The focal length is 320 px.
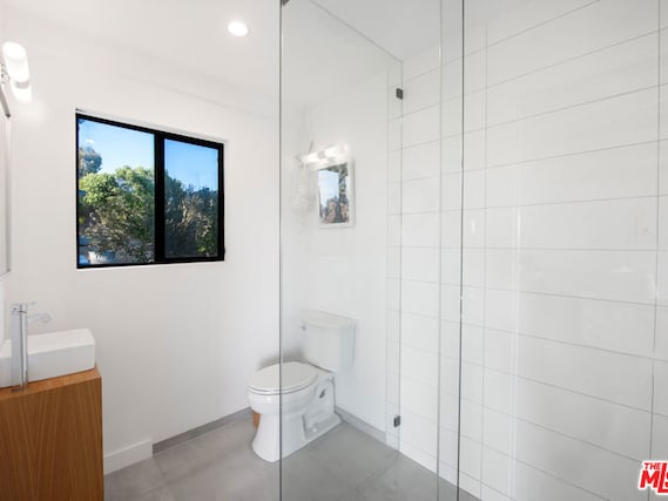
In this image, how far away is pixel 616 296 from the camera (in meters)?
1.34

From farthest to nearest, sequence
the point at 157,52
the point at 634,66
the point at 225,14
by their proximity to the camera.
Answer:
the point at 157,52
the point at 225,14
the point at 634,66

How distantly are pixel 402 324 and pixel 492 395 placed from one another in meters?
0.55

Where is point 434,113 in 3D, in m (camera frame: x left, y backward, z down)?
(-0.52, -1.71, -0.72)

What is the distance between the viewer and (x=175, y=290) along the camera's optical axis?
2157 millimetres

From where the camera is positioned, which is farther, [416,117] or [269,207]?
[269,207]

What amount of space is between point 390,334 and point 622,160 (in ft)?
4.16

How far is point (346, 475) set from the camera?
64.6 inches

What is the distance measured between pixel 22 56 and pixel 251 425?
2489 millimetres

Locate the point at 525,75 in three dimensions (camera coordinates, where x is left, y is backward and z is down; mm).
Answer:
(-882, -1542, -812)

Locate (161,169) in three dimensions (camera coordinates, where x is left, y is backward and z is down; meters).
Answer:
(1.20, -2.19, -0.56)

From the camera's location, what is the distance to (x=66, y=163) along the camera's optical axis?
1.73 meters

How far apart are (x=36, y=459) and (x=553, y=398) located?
219 cm

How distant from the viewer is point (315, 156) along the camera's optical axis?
5.60ft

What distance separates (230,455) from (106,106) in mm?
2295

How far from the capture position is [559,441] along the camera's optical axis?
4.86 ft

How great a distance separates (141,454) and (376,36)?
2792 millimetres

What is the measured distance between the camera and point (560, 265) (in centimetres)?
148

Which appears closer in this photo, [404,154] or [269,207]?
[404,154]

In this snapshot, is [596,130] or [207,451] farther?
[207,451]

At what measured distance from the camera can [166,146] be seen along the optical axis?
222 cm

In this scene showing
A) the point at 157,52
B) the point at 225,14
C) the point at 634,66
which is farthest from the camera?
the point at 157,52

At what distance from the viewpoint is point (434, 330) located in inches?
69.5
